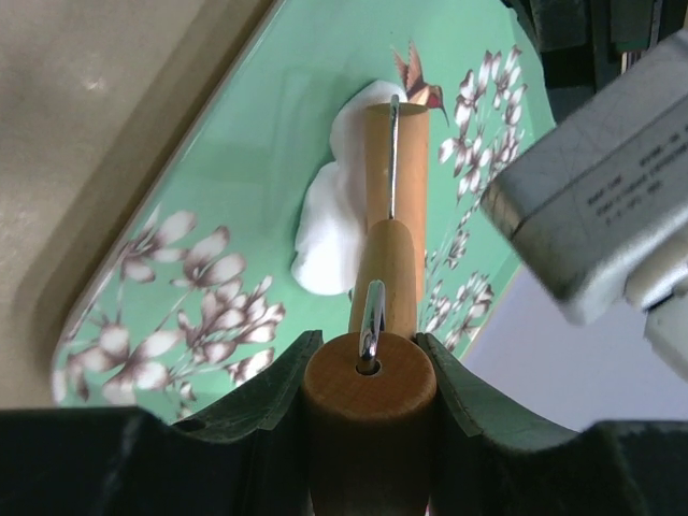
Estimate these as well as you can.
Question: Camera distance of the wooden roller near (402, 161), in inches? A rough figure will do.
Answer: 8 inches

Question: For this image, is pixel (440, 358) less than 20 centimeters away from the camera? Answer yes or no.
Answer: yes

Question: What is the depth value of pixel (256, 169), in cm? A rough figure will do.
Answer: 20 centimeters

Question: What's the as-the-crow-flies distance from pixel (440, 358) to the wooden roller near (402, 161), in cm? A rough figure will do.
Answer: 12 centimeters

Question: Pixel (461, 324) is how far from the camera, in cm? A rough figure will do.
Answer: 52 centimeters

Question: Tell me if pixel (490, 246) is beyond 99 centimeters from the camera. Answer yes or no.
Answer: no

